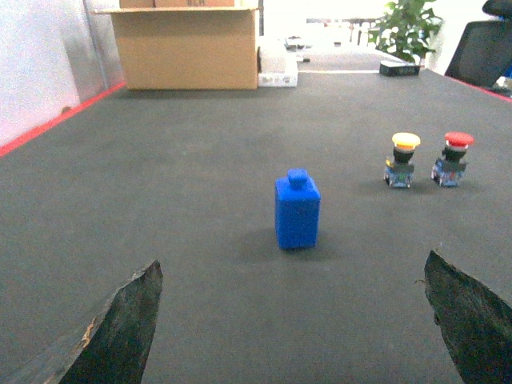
Operator: How far would the fingers have to move in a straight line to touch the big blue plastic block at (298, 195)? I need it in cm. A rough figure will do. Spell it out.
Robot: Twenty-six centimetres
